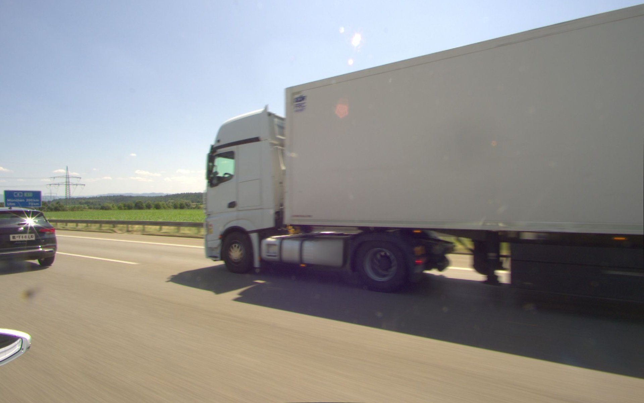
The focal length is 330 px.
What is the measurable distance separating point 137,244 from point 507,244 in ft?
49.1

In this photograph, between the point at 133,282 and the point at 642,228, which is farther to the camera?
the point at 133,282

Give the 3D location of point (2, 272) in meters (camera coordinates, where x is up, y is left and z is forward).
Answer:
(-1.53, 7.89, 8.13)

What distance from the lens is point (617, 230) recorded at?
431cm

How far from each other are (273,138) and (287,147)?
51 centimetres

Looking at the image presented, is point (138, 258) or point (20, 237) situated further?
point (138, 258)

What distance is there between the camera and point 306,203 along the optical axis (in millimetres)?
6899

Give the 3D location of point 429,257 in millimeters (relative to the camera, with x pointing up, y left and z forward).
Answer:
(-855, -1909, 5861)

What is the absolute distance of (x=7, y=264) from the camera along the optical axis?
7.13 meters

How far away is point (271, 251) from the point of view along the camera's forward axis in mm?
7348

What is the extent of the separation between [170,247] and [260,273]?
7.92 metres

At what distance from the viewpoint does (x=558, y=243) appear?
5018mm

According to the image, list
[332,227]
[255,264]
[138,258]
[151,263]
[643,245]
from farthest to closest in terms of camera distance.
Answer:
[138,258]
[151,263]
[255,264]
[332,227]
[643,245]

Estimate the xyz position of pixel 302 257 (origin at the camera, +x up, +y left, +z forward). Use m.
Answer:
(-1.00, 0.42, 6.92)

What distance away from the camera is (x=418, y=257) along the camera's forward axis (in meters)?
5.94

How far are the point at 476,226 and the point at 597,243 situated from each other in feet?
5.38

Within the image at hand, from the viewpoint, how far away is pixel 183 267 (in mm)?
8729

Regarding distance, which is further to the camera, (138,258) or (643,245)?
(138,258)

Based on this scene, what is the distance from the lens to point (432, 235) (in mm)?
7316

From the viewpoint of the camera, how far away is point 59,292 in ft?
20.0

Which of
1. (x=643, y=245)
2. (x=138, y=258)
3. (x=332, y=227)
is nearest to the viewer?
(x=643, y=245)

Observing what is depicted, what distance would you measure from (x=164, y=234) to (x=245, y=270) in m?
14.0

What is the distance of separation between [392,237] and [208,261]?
5.88 metres
